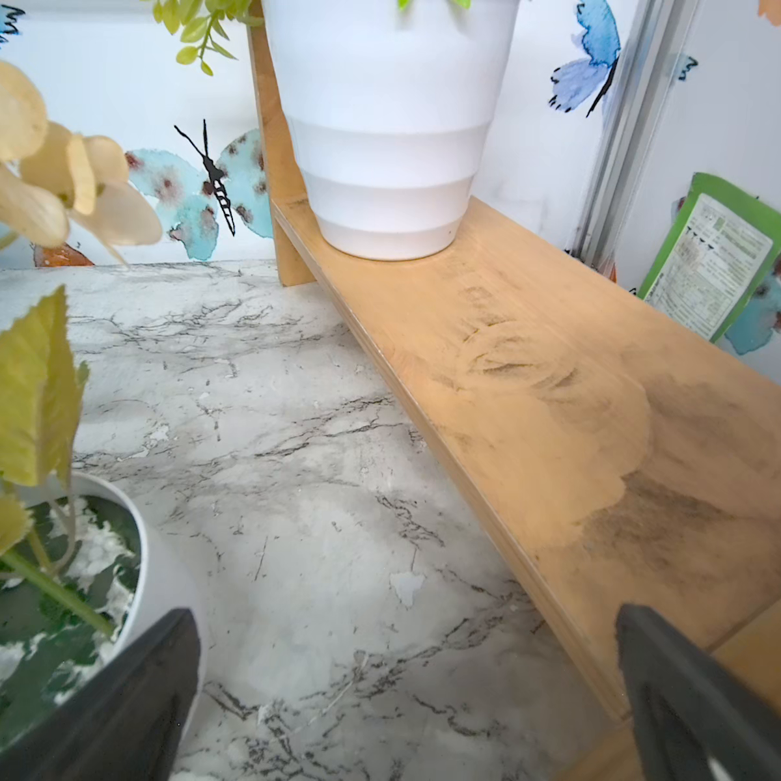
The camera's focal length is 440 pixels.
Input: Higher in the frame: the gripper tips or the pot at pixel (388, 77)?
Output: the pot at pixel (388, 77)
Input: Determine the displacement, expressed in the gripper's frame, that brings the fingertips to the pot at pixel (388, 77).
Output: 0.6 cm to the left, then 11.6 cm up, then 16.7 cm forward
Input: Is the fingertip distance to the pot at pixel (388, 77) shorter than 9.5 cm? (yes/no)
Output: no
